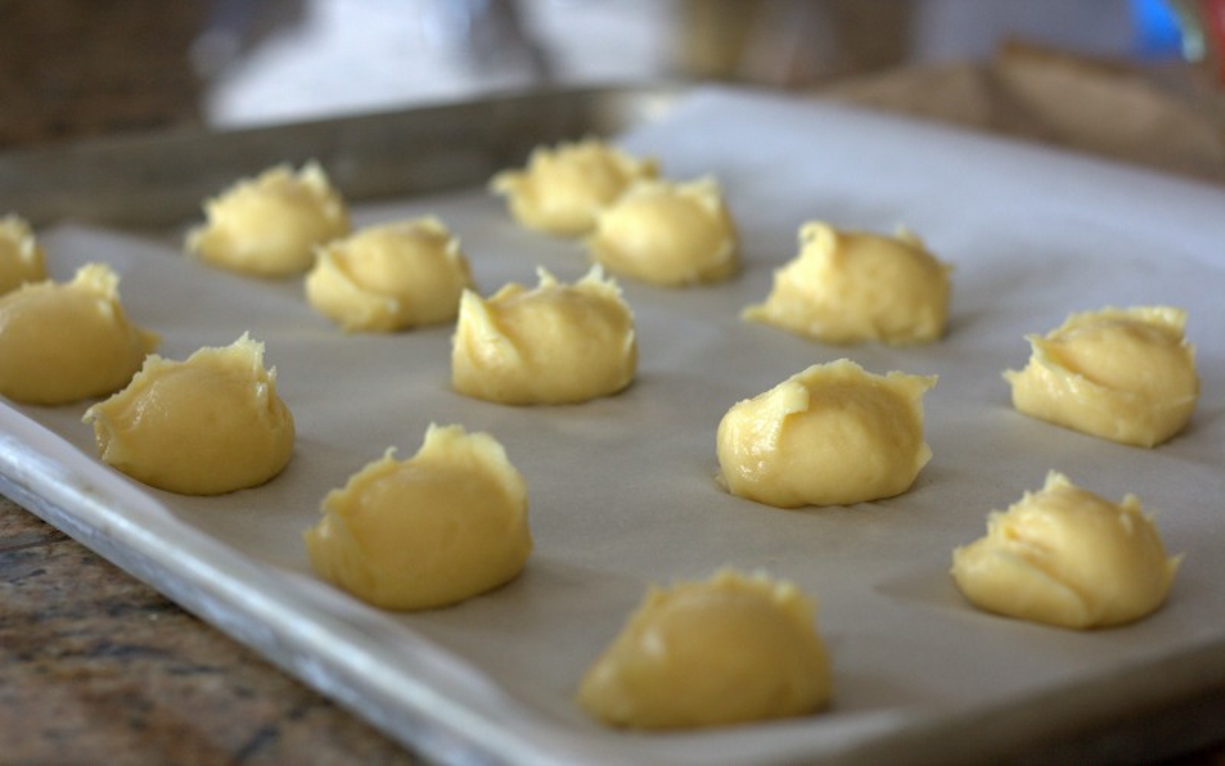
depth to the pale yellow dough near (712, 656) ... 17 inches.
